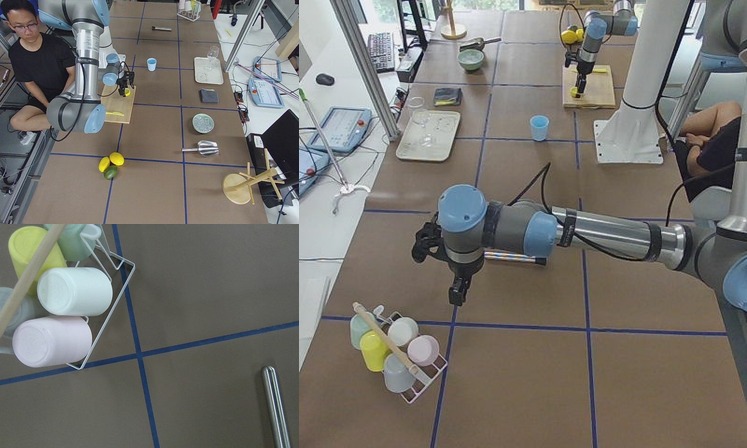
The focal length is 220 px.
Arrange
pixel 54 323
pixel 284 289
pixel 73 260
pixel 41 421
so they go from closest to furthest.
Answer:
pixel 54 323, pixel 73 260, pixel 41 421, pixel 284 289

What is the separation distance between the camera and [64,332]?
27.3 centimetres

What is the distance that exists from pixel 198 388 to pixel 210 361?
5.7cm

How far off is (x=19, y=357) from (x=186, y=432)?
303mm

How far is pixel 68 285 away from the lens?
26.0 centimetres

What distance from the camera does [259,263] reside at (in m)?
0.432

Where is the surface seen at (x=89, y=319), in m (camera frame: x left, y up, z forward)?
(0.116, 0.034, 0.419)

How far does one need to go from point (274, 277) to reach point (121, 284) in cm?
30.2

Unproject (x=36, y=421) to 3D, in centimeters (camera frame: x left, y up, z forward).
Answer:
(20.9, -15.6, 39.9)

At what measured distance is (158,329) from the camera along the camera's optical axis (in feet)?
1.371

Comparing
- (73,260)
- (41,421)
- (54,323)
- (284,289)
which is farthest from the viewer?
(284,289)

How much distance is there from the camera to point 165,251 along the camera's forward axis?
434 millimetres

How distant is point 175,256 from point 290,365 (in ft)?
1.001

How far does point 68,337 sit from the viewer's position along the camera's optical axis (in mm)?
278

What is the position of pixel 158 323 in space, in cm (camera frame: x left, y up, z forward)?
(-1.6, 2.5, 41.9)

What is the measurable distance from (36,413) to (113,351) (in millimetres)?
180

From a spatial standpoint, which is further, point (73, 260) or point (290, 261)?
point (290, 261)

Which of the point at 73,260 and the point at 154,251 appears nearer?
the point at 73,260

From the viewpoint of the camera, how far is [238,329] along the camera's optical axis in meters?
0.419

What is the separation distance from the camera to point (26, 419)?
1.310 feet

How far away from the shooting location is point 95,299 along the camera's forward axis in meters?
0.298

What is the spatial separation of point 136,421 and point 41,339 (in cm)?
23.5
